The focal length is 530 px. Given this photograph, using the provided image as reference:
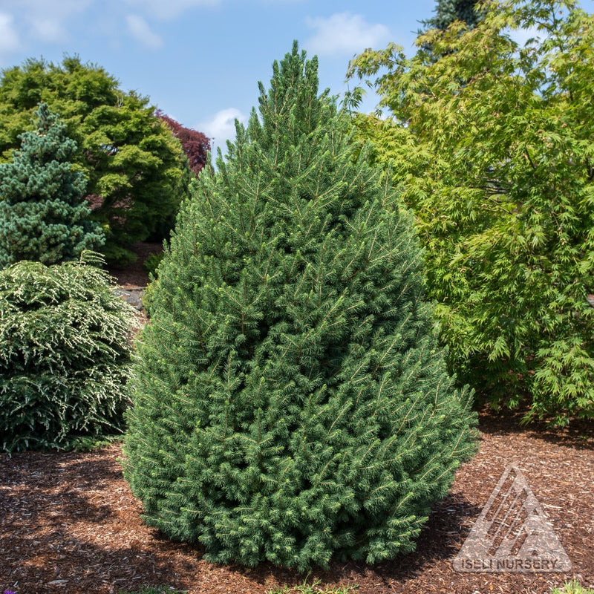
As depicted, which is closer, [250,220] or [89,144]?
[250,220]

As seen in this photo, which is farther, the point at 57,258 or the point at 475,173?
the point at 57,258

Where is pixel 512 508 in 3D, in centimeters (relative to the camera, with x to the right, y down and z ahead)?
(172, 169, 426)

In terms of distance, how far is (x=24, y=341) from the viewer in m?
5.42

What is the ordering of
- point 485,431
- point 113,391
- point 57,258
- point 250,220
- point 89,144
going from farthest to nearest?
point 89,144
point 57,258
point 485,431
point 113,391
point 250,220

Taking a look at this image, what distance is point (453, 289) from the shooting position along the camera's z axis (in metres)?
6.41

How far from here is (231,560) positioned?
10.8 feet

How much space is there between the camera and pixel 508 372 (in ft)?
23.2

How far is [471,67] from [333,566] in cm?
753

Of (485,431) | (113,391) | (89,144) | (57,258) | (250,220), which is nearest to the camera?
(250,220)

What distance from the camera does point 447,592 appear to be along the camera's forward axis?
3082 millimetres

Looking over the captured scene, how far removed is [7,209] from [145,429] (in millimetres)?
9347

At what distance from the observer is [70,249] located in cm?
1160

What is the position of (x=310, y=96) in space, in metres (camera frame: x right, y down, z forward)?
(0.09, -1.32, 3.50)

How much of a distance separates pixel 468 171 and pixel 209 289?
4.85 m

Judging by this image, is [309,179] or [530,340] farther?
[530,340]

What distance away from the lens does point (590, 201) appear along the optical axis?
5660mm

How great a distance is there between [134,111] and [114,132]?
133cm

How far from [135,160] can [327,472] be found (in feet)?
48.9

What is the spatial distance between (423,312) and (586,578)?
1.95 m

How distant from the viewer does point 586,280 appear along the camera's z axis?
579 centimetres

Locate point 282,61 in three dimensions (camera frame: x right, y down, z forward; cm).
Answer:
(-10, -157, 356)

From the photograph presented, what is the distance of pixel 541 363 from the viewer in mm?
6191
